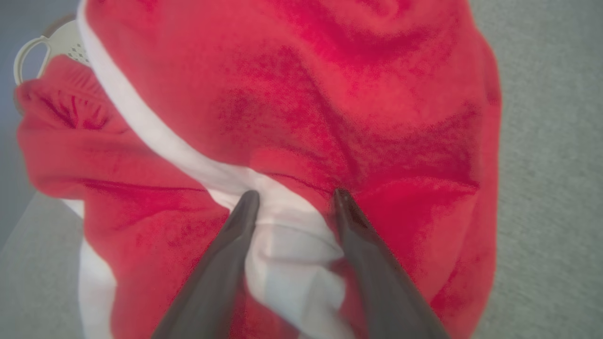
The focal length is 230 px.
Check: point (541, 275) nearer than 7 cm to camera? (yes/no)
no
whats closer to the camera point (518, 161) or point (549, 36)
point (518, 161)
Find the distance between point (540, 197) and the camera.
Depth: 10.2 cm.
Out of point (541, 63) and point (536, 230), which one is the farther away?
Probably point (541, 63).
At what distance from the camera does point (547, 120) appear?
Roughly 11.3 cm.
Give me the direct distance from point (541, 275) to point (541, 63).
About 11.3 cm.
